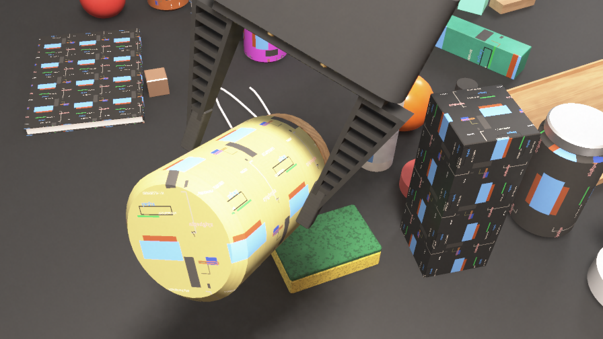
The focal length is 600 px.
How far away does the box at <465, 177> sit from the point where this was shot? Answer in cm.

Roughly 54.2cm

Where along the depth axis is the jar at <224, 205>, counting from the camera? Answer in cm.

Roughly 30.7cm

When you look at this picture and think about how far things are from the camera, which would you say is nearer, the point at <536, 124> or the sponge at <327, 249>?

The sponge at <327, 249>

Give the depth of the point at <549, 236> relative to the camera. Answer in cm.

Roughly 68.7cm

